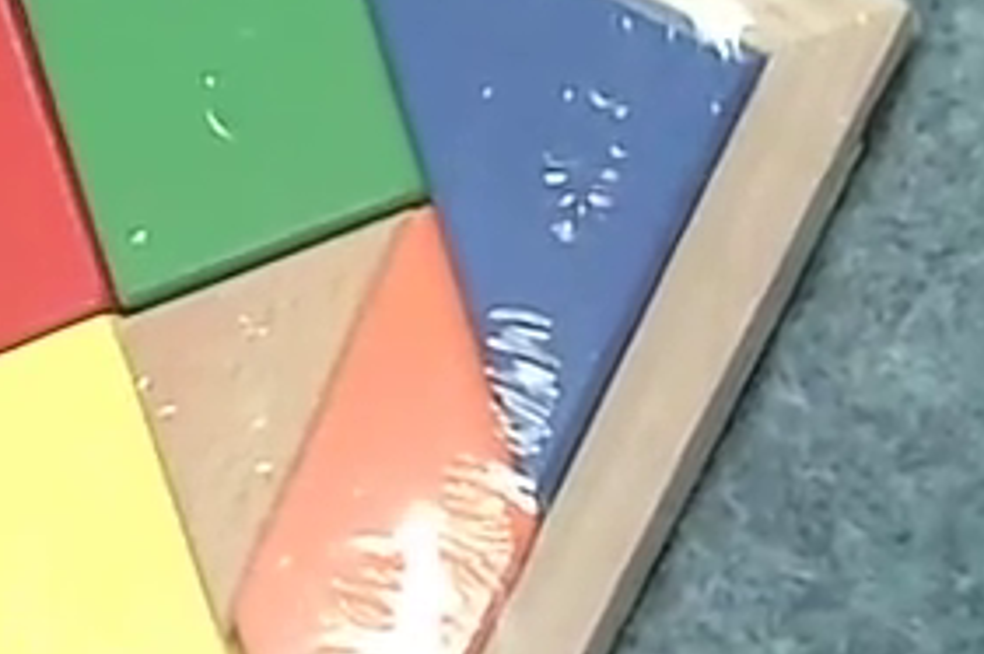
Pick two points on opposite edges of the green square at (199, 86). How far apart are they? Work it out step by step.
True size ≈ 3.3 cm
Opposite edges: (63, 132), (371, 30)
Size in pixels = √((371 − 63)² + (132 − 30)²) = 324 px
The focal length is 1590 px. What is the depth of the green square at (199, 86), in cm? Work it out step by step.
Depth = focal length × true size / size in pixels = 1590 × 3.3 / 324 = 16.2 cm
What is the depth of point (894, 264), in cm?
15.0
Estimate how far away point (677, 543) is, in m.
0.157
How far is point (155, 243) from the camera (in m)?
0.155
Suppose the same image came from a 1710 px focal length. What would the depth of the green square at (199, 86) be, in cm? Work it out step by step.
Depth = focal length × true size / size in pixels = 1710 × 3.3 / 324 = 17.4 cm
